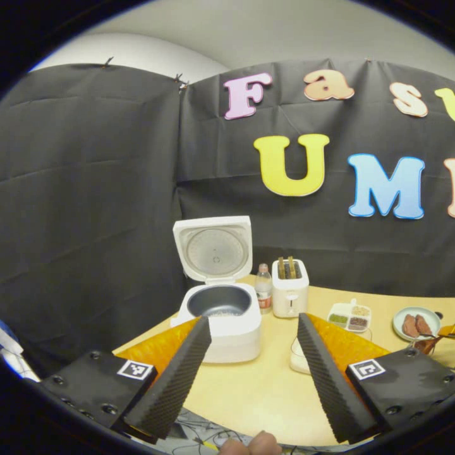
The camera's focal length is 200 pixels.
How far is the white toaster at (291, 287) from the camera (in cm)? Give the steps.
True size: about 12.7 cm
Endpoints: (272, 289), (308, 287)
Apparent size = sqrt((308 - 272)^2 + (289 - 287)^2) = 36 px
Distance = focal length * true size / apparent size = 200 * 12.7 / 36 = 70.6 cm
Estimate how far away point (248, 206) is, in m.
1.069
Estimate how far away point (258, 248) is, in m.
1.110
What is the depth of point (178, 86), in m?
1.084
